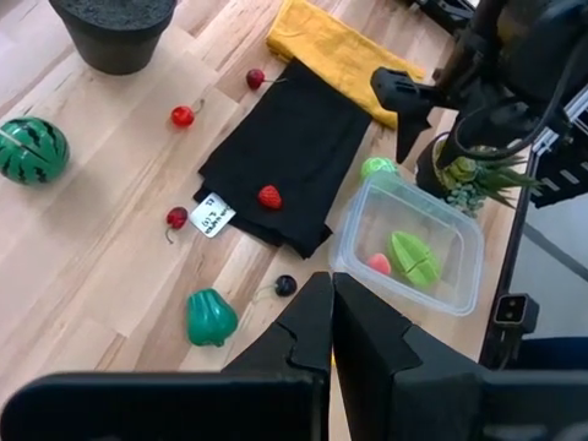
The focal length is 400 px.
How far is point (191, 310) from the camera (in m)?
0.39
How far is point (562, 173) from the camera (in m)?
0.84
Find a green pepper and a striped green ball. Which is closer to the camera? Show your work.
Green pepper: at (210, 317), depth ≈ 38.1 cm
Striped green ball: at (27, 151), depth ≈ 34.2 cm
Compare the depths: 34.2 < 38.1
Answer: striped green ball
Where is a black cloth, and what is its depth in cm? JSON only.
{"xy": [299, 165], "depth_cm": 50.0}
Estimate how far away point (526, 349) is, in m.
0.56
